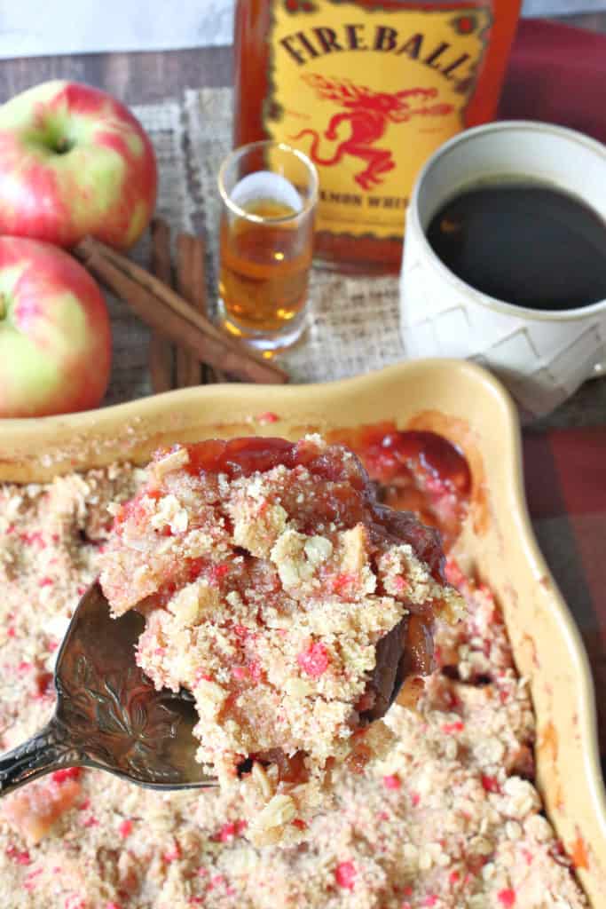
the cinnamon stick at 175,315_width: 1.3 cm
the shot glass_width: 3.1 cm
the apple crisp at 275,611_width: 9.7 cm
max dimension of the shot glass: 7.0 cm
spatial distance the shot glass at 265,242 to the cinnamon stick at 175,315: 3.9 cm
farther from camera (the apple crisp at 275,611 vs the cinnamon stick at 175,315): The cinnamon stick
